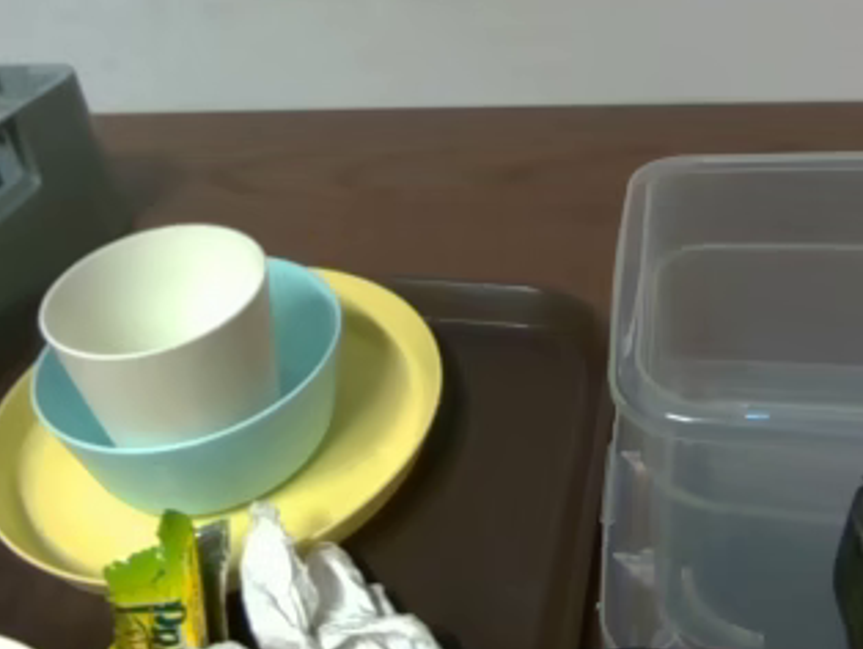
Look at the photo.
Q1. Give your best guess for how wide the white cup is. Roughly is fine. Say it as you would aloud.
A1. seven centimetres

Q2. Roughly how far is the white cup near (155, 309) from the light blue bowl near (210, 474) in the actual scene? Roughly is fine. Say it as you would aloud.
A2. six centimetres

Q3. Please tell me the depth of the white cup as seen from the camera. Roughly is fine. Say it as you would aloud.
A3. thirty-two centimetres

